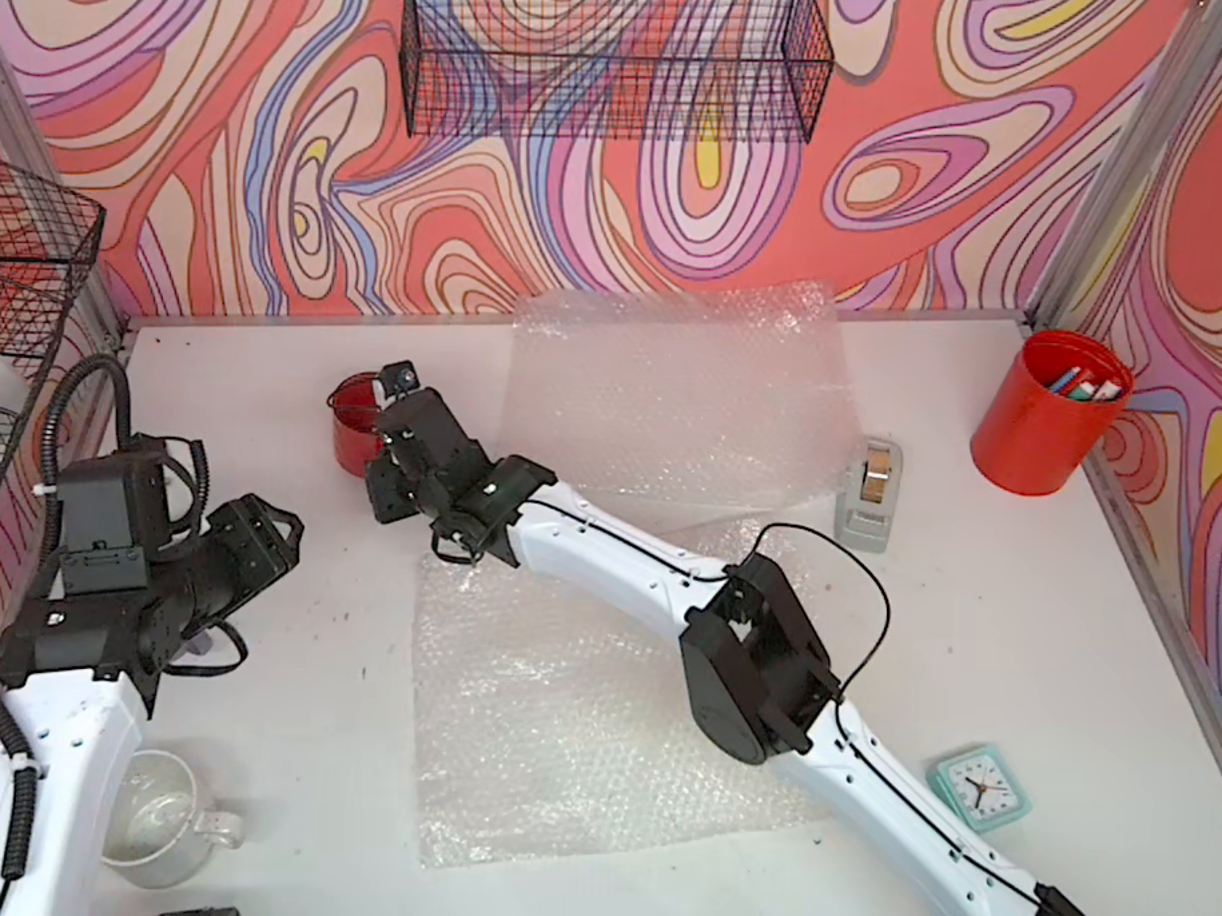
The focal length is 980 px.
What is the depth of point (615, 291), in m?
1.237
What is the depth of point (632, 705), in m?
0.910
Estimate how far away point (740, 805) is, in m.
0.853
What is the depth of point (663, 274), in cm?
122.3
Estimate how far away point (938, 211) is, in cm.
116.0
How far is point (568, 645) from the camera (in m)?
0.941
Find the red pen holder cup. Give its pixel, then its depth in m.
(1042, 429), 0.988 m
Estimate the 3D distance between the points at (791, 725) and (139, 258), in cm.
92.9
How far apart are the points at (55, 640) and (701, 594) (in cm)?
40.3
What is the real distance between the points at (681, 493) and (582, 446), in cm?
12.6
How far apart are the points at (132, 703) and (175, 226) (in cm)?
75.3
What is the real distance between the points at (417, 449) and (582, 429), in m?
0.331
